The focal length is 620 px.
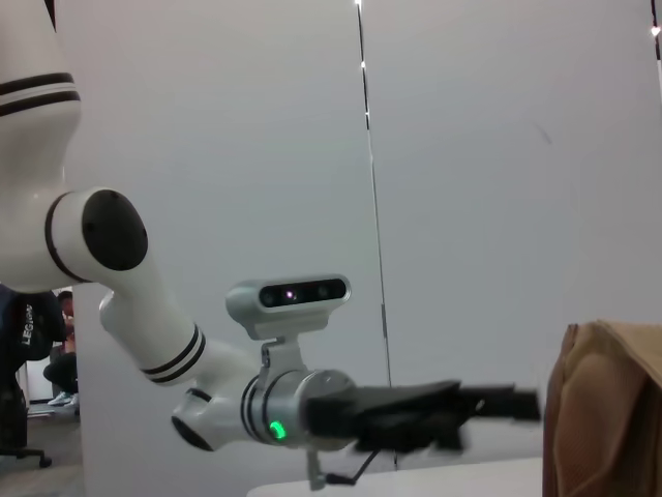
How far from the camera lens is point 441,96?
854 millimetres

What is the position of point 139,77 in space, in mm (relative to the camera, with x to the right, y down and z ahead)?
(-263, -229, 835)

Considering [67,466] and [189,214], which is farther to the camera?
[67,466]

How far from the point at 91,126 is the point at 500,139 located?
54.4 cm

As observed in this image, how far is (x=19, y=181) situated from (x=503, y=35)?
0.672 metres

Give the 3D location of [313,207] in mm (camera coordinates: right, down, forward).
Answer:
(-32, -57, 837)

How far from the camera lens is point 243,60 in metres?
0.843

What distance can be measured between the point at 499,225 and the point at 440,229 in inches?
3.16

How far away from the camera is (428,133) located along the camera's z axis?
2.792 ft

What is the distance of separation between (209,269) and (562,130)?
1.680 feet

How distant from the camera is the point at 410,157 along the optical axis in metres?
0.848

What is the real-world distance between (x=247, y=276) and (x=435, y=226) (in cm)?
26.1

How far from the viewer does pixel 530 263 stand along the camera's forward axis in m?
0.848

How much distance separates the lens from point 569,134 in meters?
0.860

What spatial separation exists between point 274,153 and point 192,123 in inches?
4.52

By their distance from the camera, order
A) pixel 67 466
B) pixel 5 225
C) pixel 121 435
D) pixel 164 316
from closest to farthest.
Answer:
pixel 5 225 → pixel 164 316 → pixel 121 435 → pixel 67 466

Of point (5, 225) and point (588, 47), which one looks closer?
point (5, 225)

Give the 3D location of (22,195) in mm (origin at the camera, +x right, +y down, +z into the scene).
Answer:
(-208, -36, 416)

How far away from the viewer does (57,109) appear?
408 mm

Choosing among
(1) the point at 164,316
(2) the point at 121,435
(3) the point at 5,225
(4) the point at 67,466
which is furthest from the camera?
(4) the point at 67,466

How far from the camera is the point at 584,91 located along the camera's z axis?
0.864 m

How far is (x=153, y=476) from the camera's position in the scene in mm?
804
